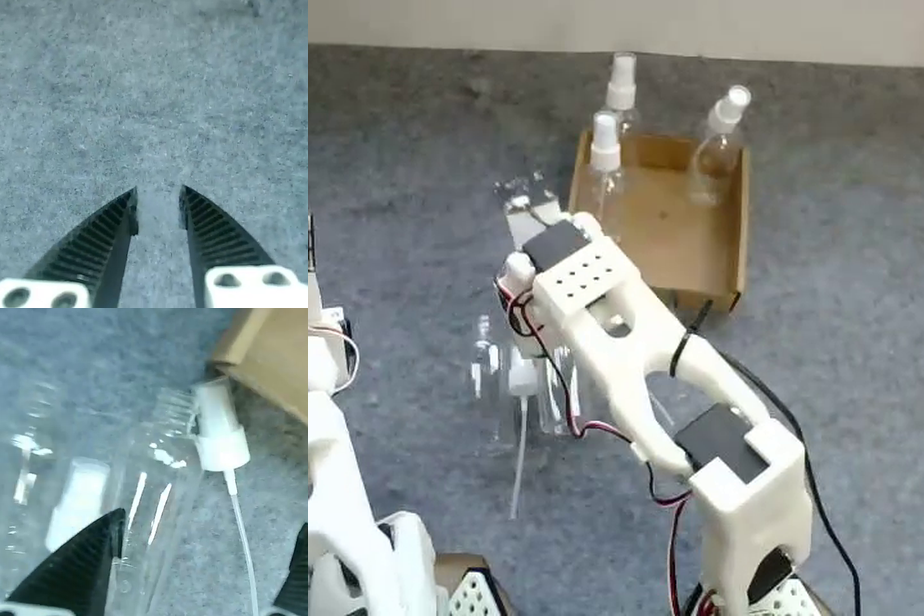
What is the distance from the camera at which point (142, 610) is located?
0.189 m

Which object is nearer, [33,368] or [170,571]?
[33,368]

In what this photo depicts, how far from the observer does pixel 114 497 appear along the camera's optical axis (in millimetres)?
164

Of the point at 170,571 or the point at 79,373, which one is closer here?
the point at 79,373

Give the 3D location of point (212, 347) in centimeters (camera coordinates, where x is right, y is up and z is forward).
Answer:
(2.7, 5.2, 13.7)

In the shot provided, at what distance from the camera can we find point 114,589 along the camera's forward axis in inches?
7.27

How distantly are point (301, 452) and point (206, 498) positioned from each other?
5.2cm

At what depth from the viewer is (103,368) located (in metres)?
0.142

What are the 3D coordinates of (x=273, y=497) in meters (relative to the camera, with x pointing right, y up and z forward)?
(0.063, -0.019, 0.159)

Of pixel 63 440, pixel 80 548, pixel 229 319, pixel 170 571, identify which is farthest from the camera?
pixel 170 571

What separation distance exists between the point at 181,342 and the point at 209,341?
12 mm

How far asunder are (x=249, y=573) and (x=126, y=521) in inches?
3.10

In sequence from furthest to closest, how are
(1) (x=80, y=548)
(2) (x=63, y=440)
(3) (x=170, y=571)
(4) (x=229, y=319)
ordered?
(3) (x=170, y=571)
(2) (x=63, y=440)
(4) (x=229, y=319)
(1) (x=80, y=548)

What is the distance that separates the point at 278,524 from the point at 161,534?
0.064m

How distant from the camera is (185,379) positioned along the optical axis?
0.142 metres

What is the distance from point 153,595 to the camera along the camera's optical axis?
18.5cm

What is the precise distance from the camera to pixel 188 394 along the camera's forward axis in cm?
14.4

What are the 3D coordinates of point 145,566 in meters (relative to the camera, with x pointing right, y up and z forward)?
(-0.005, -0.062, 0.178)

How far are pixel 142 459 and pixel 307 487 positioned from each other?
87 millimetres

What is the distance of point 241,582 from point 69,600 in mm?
130

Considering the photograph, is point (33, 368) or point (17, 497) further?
point (17, 497)

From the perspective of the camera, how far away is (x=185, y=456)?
0.154 metres

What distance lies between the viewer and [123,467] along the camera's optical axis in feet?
0.518
